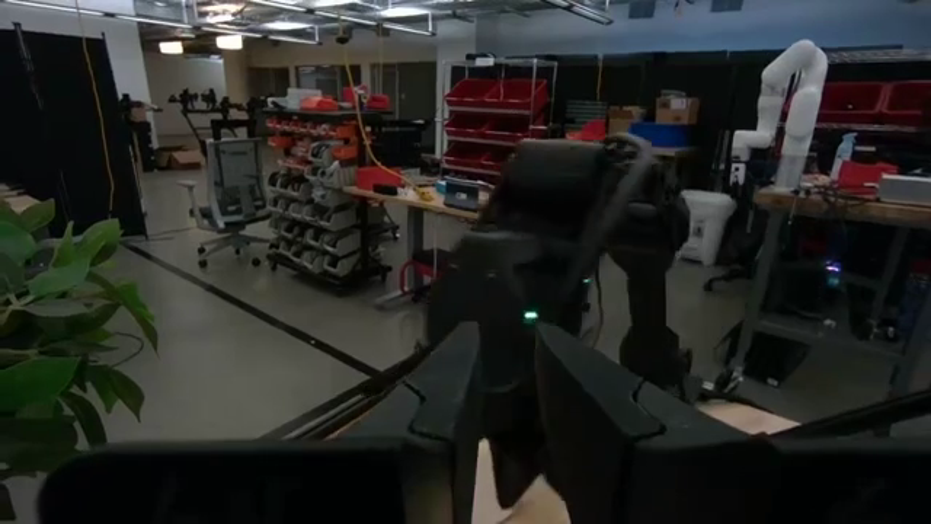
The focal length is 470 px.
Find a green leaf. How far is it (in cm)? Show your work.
Location: (37, 379)
Edges: (30, 359), (44, 399)
Apparent size = sqrt((44 - 30)**2 + (399 - 359)**2) = 42 px
True size ~ 2.1 cm
Depth = focal length * true size / apparent size = 470 * 2.1 / 42 = 23.5 cm
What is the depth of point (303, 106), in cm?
307.4
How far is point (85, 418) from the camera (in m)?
0.282
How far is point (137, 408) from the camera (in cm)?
32.2
